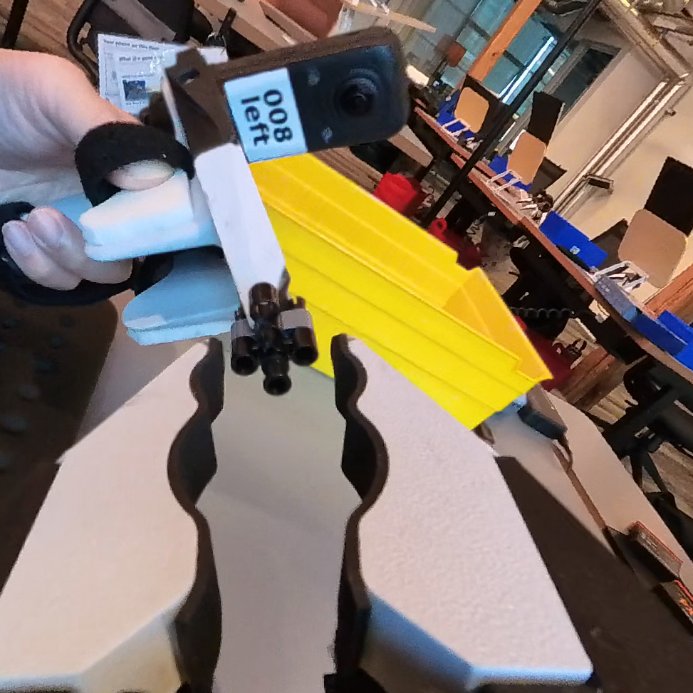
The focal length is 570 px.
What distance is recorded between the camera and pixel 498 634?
6.7cm

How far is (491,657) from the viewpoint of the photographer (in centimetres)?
6.4

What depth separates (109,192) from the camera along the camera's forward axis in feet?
0.623

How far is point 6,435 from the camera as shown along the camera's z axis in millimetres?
218

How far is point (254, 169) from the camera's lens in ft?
1.852

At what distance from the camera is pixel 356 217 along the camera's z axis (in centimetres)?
60.3

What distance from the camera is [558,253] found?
2761mm

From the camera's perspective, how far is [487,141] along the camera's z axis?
10.881 ft

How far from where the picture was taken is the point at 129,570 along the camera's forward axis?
7.0cm

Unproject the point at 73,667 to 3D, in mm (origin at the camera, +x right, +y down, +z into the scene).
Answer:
(-31, 36, 58)
